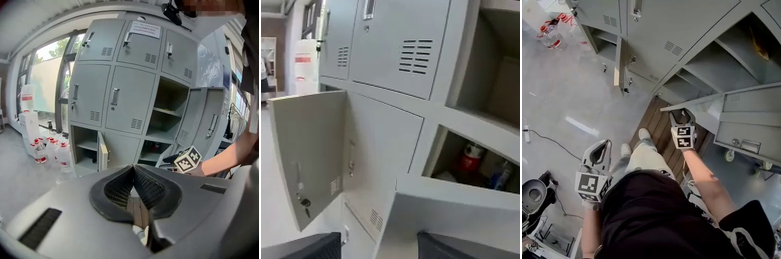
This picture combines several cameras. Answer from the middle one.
point x=411, y=213 camera distance: 8.4cm
camera-to-small bottom door @ x=311, y=151 distance: 37.2cm
camera range to the low open door @ x=484, y=212: 8.2cm
farther item, point x=295, y=220 vs point x=453, y=48: point x=295, y=220
